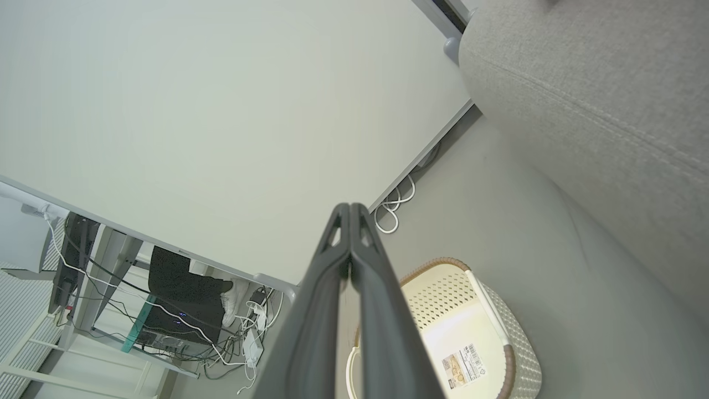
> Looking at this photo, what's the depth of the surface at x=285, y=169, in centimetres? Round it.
78 centimetres.
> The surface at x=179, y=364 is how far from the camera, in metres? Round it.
1.86 metres.
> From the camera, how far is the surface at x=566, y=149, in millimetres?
233 millimetres.
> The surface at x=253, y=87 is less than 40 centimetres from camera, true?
No.
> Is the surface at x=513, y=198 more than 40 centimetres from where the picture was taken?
Yes.
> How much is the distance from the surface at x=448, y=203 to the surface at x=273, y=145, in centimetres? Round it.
50 centimetres.
